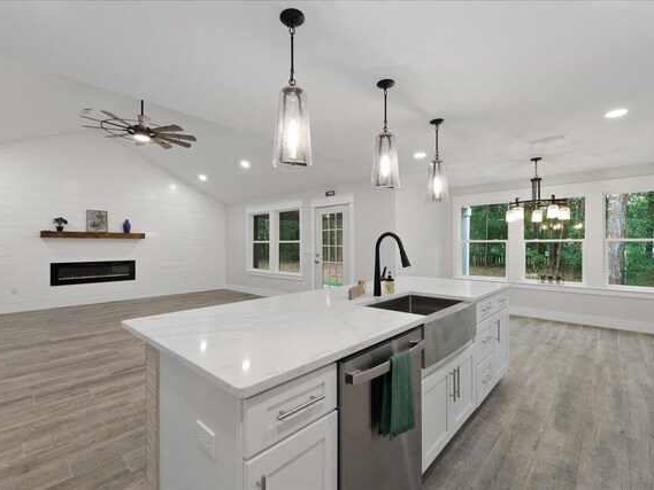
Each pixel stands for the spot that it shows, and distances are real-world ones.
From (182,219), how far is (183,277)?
1451 millimetres

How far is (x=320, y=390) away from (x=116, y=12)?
1.98 metres

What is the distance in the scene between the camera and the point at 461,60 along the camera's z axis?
200 cm

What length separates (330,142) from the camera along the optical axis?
3.70m

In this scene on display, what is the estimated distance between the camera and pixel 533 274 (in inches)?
221

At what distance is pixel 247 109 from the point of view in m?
2.70

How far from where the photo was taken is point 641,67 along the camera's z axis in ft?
6.80

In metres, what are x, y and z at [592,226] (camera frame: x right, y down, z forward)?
(4.04, -0.28, 5.03)

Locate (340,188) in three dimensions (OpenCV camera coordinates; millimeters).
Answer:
(248, -1061, 6040)

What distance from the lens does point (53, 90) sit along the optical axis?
3782 mm

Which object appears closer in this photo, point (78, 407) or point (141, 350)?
point (78, 407)

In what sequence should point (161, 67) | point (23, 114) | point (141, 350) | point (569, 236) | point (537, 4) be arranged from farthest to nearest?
point (569, 236)
point (23, 114)
point (141, 350)
point (161, 67)
point (537, 4)

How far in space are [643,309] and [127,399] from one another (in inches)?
252

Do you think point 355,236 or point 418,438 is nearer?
point 418,438

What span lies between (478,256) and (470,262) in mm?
189

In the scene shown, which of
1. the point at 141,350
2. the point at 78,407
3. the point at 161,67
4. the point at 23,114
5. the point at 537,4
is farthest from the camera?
the point at 23,114

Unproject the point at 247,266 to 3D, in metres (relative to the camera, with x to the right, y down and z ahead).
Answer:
(-2.03, 0.56, 8.06)

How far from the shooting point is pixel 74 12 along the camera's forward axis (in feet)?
5.01

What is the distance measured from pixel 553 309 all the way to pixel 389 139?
4939 mm

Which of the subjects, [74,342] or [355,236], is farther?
[355,236]

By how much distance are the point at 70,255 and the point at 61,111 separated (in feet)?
9.89

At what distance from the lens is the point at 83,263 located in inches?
253

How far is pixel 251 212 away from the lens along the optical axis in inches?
312
